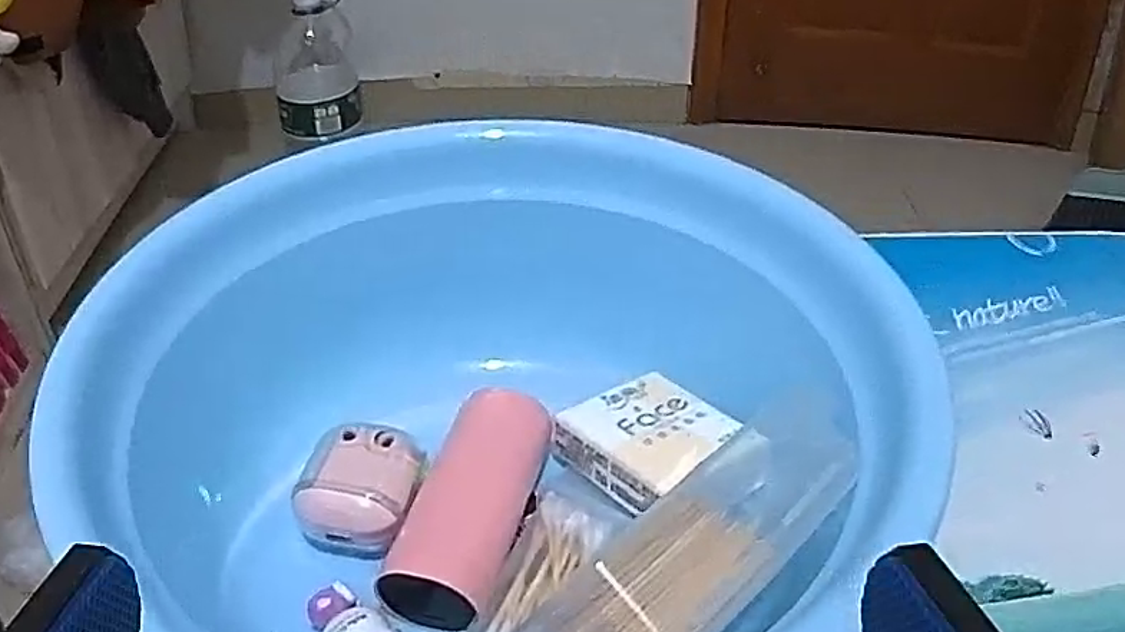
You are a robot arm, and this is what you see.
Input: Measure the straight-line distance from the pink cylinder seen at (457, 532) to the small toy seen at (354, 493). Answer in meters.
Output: The distance is about 0.039m.
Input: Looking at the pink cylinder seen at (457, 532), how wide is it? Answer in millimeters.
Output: That'd be about 34mm.
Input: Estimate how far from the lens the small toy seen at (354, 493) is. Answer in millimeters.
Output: It's roughly 282mm from the lens.
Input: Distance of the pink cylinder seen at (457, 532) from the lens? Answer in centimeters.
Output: It's 26.6cm away.
